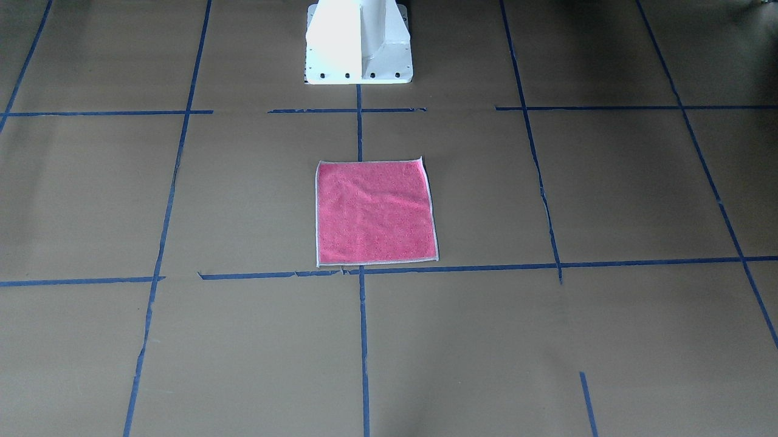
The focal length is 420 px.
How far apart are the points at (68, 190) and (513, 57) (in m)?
1.07
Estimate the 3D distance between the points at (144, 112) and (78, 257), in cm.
35.6
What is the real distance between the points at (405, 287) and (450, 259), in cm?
11.0
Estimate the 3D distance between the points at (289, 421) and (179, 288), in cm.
32.8
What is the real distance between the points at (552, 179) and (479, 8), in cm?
55.1
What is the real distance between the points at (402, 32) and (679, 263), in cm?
82.4
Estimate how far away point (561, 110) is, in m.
1.02
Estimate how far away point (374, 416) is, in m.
0.73
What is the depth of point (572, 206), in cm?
91.7
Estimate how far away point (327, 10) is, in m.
0.97
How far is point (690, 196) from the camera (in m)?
0.93
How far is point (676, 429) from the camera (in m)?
0.74
